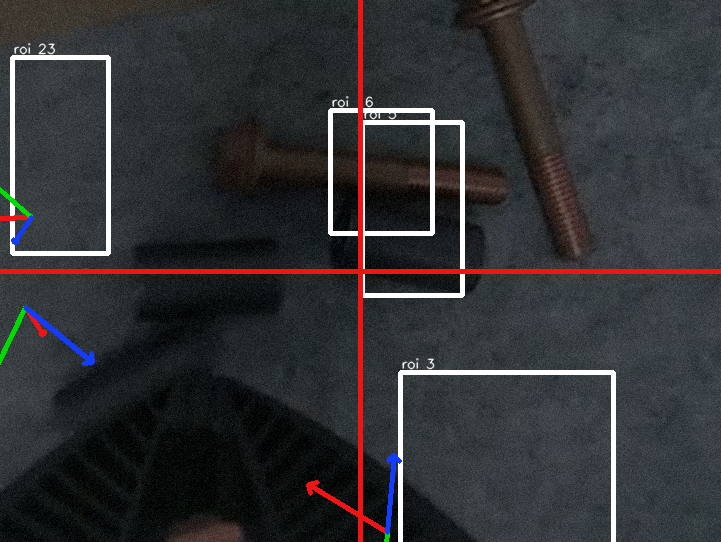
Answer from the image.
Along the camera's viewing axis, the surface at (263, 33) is 23.4 cm out.
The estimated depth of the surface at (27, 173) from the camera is 21.7 cm.
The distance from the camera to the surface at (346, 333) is 23.1 cm.
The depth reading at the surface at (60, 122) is 22.0 cm.
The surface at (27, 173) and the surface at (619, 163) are 15.3 cm apart.
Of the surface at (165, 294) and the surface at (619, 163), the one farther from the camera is the surface at (619, 163).
